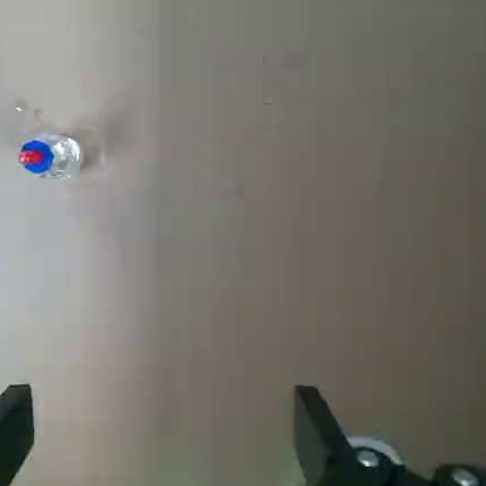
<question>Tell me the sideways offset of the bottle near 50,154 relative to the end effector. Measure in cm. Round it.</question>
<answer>left: 15 cm</answer>
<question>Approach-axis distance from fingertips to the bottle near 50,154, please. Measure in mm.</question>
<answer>343 mm</answer>
